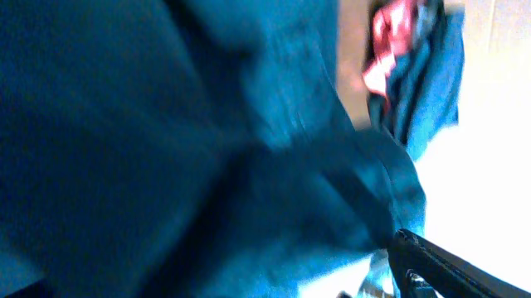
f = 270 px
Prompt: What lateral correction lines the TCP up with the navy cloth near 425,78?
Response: 25.1 cm to the right

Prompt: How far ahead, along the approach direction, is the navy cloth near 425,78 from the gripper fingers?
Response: 36.4 cm

